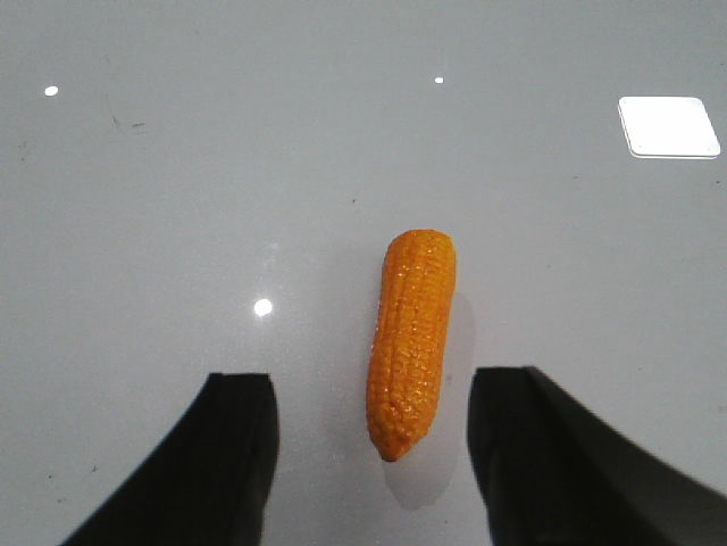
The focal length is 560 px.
<question>I need the width of the corn. Reply in plain English.</question>
<answer>About 3.7 centimeters.</answer>
<question>Estimate the physical length of the corn from the picture. Reply in plain English.</question>
<answer>Around 12.8 centimeters long.</answer>
